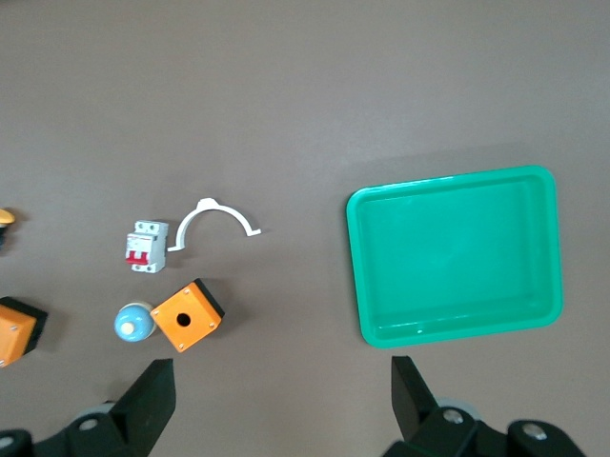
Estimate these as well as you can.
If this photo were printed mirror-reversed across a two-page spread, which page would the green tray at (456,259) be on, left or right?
Left.

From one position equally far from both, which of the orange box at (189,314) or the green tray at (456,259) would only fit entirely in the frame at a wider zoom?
The green tray.

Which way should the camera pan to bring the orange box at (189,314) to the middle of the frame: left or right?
Left.

